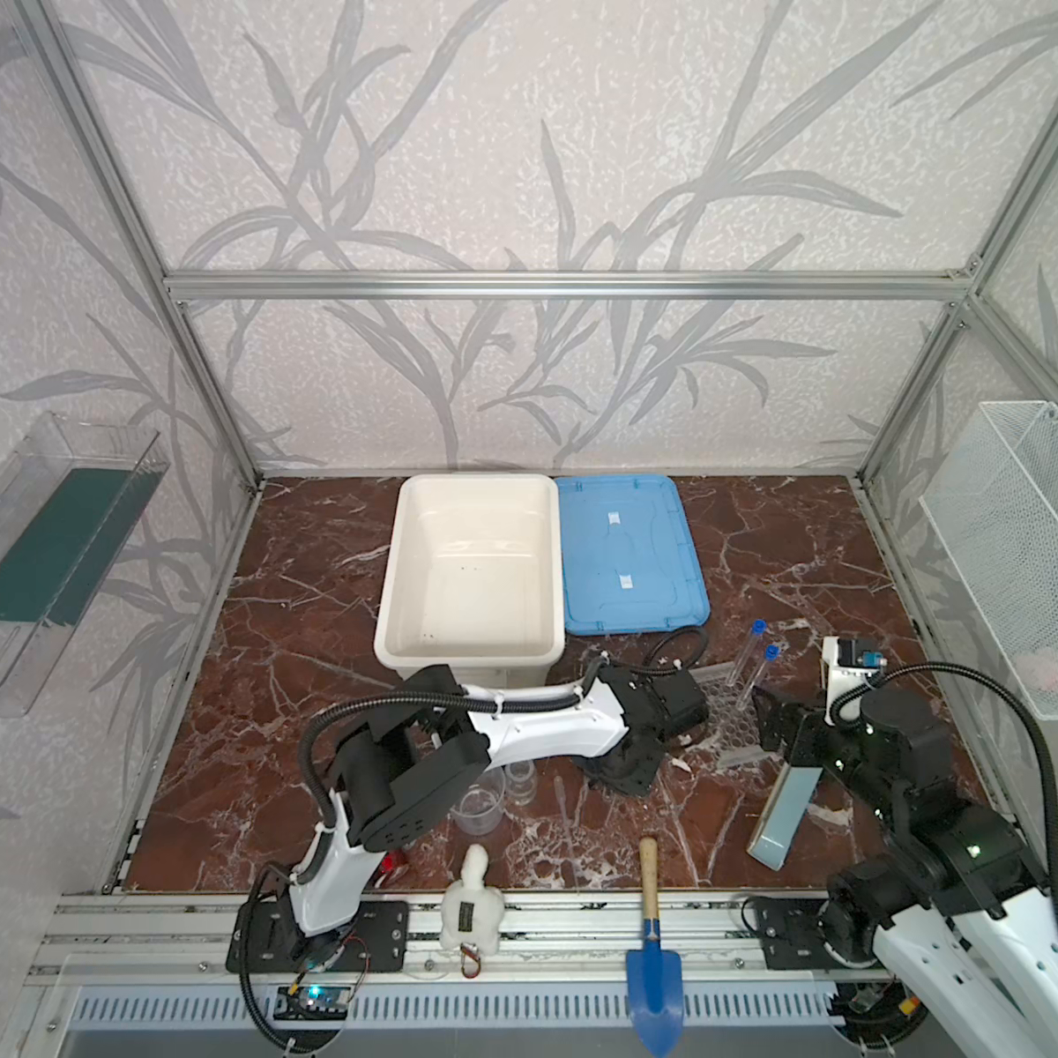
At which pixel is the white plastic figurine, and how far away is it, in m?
(472, 911), 0.737 m
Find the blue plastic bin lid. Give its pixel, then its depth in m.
(645, 576), 1.080 m
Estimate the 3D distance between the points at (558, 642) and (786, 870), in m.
0.39
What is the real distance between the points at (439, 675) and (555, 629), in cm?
31.9
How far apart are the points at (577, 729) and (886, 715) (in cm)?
26.8
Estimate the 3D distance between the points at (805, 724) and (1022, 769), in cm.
48.6
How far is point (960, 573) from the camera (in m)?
0.84
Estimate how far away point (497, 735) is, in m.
0.51
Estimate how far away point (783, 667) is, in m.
0.98
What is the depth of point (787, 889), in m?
0.79
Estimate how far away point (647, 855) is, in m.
0.80
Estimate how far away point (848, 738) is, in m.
0.65
